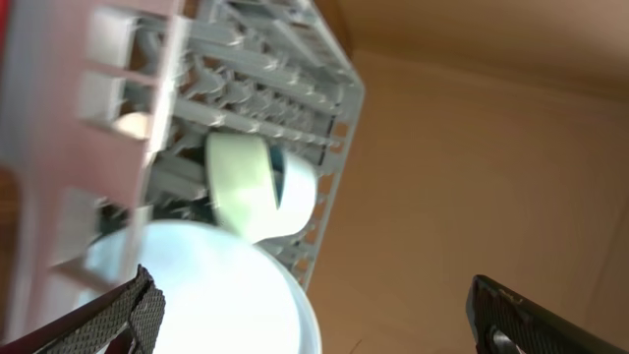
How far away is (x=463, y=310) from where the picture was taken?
0.719 m

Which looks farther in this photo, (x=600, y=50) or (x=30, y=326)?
(x=600, y=50)

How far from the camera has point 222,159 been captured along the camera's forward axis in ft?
0.903

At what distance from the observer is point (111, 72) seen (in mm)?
159

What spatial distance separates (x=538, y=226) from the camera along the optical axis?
26.62 inches

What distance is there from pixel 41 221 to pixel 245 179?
143mm

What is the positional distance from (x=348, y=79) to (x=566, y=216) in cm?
55.2

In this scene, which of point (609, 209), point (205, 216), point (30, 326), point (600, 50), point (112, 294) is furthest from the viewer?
point (609, 209)

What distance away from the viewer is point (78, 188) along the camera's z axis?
16.8cm

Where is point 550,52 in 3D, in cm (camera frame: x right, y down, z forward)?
(39.9, -21.2, 53.3)

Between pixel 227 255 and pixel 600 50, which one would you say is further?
pixel 600 50

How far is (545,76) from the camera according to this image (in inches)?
24.27

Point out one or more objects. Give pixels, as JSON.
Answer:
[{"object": "plate", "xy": [217, 289]}]

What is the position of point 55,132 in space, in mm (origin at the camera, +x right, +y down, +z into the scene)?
(-137, -24, 166)

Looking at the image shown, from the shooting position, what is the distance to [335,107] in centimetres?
58.3

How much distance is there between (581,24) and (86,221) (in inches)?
24.34

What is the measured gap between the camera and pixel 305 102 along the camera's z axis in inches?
18.17
